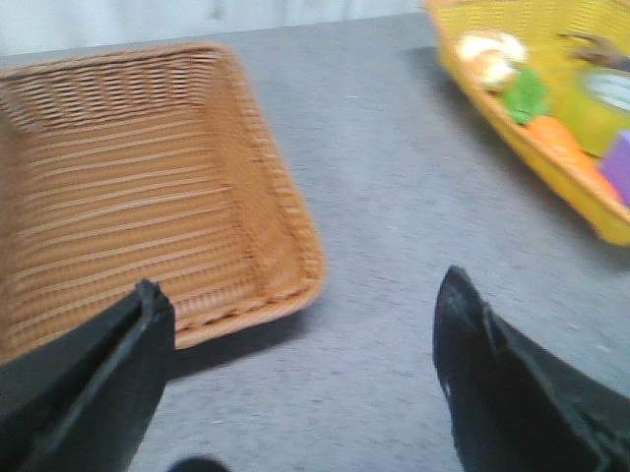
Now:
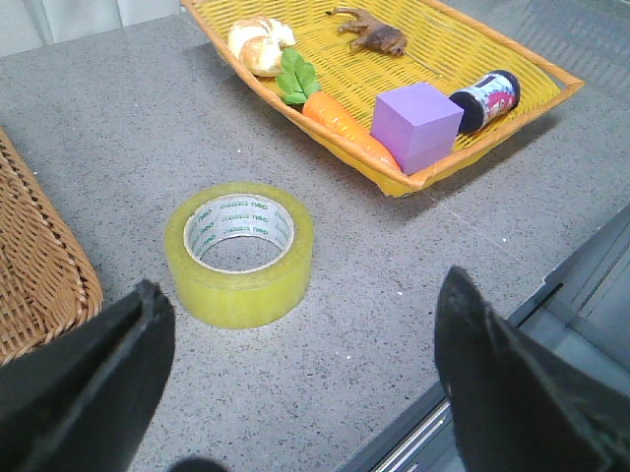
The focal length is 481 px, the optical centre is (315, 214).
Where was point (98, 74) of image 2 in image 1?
[322, 61]
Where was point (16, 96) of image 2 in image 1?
[252, 70]
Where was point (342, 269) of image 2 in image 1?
[541, 307]
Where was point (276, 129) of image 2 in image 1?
[485, 144]
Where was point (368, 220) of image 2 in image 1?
[577, 262]
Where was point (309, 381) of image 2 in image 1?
hidden
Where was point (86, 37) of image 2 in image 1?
[315, 26]
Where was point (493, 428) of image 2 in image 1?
on the gripper
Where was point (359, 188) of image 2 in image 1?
[571, 225]
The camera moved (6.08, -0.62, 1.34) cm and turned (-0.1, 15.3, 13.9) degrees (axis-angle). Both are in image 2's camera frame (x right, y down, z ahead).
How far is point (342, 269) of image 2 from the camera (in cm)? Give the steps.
Match in image 1: (541, 307)
Lens distortion: small
Corrected for the turn = (541, 307) rotated by (0.1, -15.3, -13.9) degrees = (413, 261)
Shift in x = 413 - 342 = 71 px
Pixels from centre = 413 - 315 = 98 px
Depth = (focal length * move right - pixels from centre * move ahead) / shift = (481 * 6.08 - 98 * 1.34) / 71 = (2924.48 - 131.32) / 71 = 2793.16 / 71 = 39.3 cm
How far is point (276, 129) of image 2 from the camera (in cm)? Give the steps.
Match in image 1: (485, 144)
Lens distortion: small
Corrected for the turn = (485, 144) rotated by (0.1, -15.3, -13.9) degrees = (331, 125)
Shift in x = 331 - 276 = 55 px
Pixels from centre = 331 - 315 = 16 px
Depth = (focal length * move right - pixels from centre * move ahead) / shift = (481 * 6.08 - 16 * 1.34) / 55 = (2924.48 - 21.44) / 55 = 2903.04 / 55 = 52.8 cm
